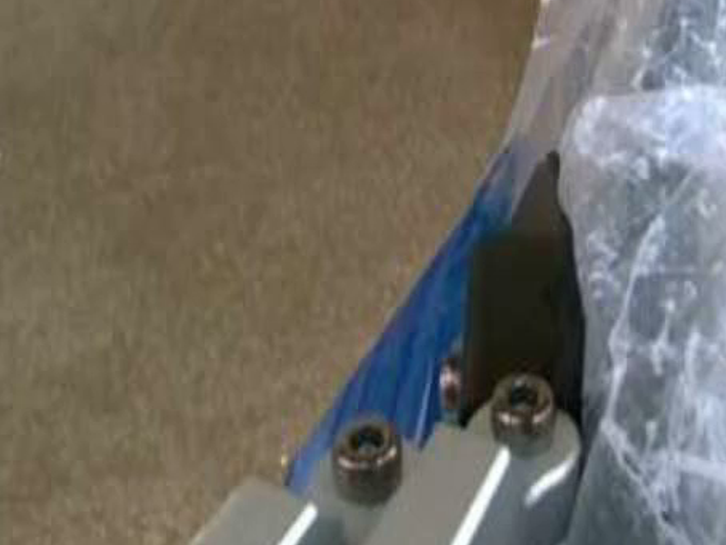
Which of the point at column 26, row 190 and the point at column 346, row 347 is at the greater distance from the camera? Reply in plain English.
Looks like the point at column 26, row 190.

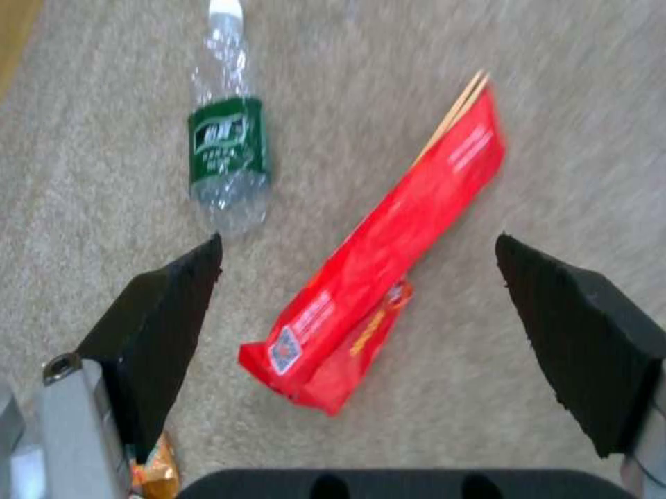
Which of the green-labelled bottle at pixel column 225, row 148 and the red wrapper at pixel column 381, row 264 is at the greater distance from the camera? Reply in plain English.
Looks like the green-labelled bottle.

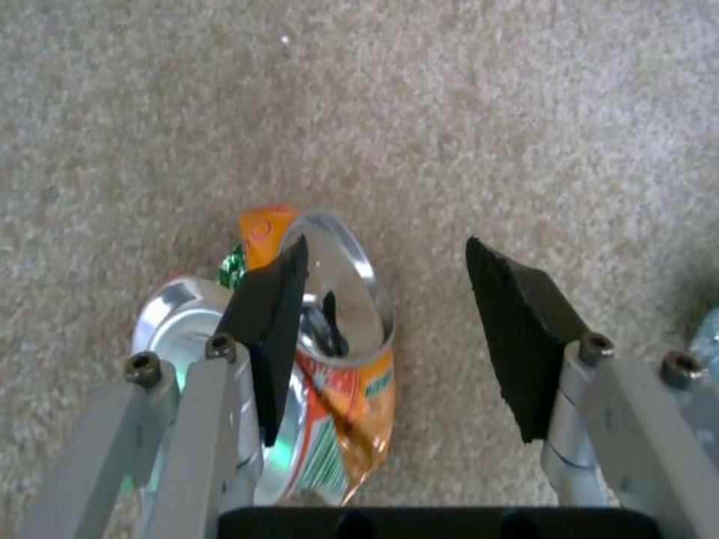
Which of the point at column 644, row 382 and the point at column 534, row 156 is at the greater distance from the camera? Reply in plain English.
Looks like the point at column 534, row 156.

